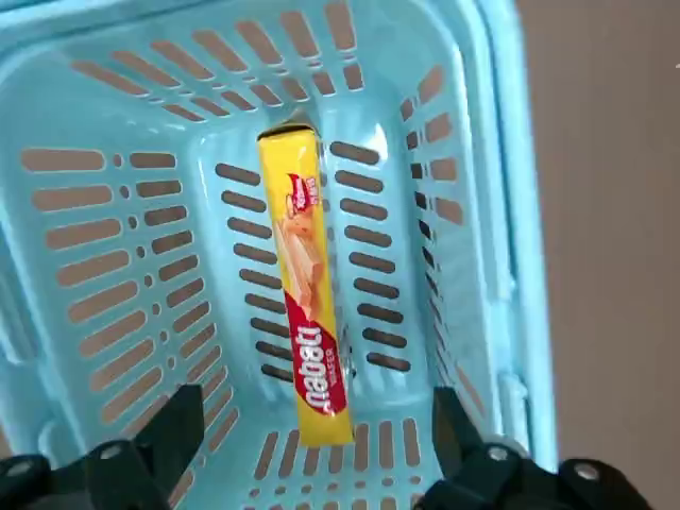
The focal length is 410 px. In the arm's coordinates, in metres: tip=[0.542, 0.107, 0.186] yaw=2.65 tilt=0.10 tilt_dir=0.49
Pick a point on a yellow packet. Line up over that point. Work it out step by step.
Yellow packet: pixel (307, 329)
Going straight down, the gripper lands at: (338, 312)
Offset right in the picture ~ -0.018 m
Offset up in the picture ~ -0.009 m
Picture right, in the arm's axes = (cos(yaw), sin(yaw)) = (cos(2.65), sin(2.65)) = (-0.882, 0.472)
Picture up, in the arm's axes = (-sin(yaw), cos(yaw)) = (-0.472, -0.882)
Move = offset right * picture right + offset up * picture up = -0.018 * (-0.882, 0.472) + (-0.009) * (-0.472, -0.882) = (0.020, -0.001) m
Goal = tip + move = (0.542, 0.107) + (0.020, -0.001) = (0.562, 0.106) m
Distance to move = sqrt(0.020**2 + (-0.001)**2) = 0.02002 m
Lined up before moving (within 0.02 m)? 0.02002 >= 0.02, so no
